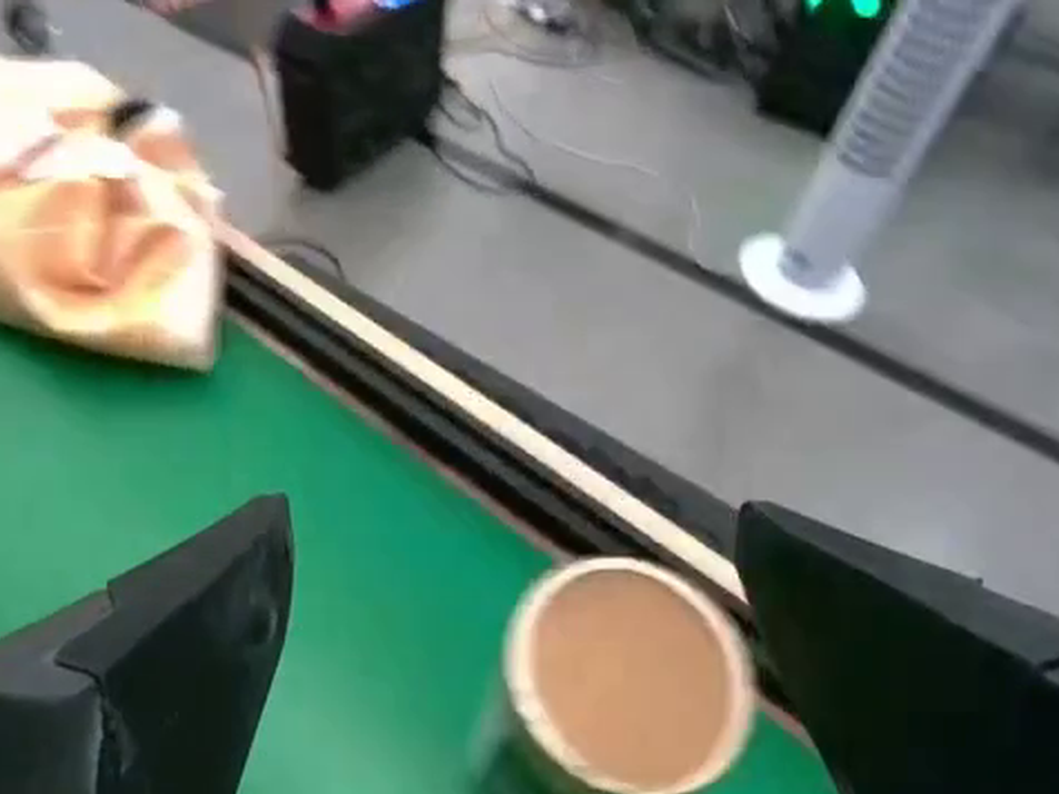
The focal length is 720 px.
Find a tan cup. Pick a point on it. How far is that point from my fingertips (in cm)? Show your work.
Where the fingertips would meet: at (526, 527), depth: about 10.9 cm
Tan cup: at (626, 672), depth: about 17.8 cm
Ahead = object depth - fingertip depth = 17.8 - 10.9 = 6.9 cm
Right of the fingertips: about 3.2 cm
Down from the fingertips: about 4.8 cm
Distance = sqrt(ahead^2 + right^2 + down^2) = sqrt(6.9^2 + 3.2^2 + 4.8^2) = 9.0 cm
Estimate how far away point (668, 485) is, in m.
0.35
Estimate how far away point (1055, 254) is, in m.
2.00
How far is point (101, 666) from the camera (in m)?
0.06
